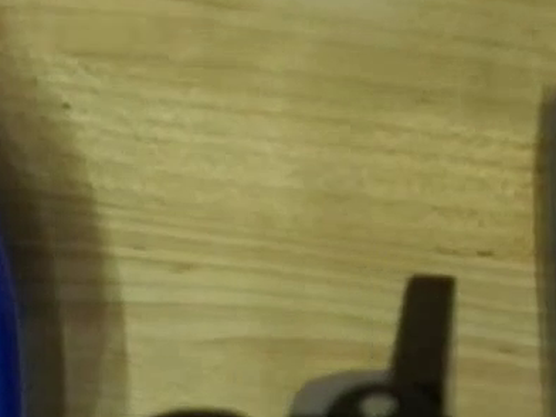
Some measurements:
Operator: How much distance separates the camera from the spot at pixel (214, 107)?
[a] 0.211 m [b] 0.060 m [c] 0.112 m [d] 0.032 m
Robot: a
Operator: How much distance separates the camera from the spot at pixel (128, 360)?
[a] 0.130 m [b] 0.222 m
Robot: b
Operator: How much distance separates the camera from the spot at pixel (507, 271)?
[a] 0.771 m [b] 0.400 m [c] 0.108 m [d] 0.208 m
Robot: d
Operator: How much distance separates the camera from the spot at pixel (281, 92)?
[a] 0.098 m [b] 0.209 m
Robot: b
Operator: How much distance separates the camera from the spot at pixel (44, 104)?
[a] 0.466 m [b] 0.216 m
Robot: b
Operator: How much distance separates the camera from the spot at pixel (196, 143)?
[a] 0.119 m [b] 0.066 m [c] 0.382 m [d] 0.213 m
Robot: d
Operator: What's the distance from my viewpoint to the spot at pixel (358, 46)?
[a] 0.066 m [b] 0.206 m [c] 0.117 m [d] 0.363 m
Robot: b
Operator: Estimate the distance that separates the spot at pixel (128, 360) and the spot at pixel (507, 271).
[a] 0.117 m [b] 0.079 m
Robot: b
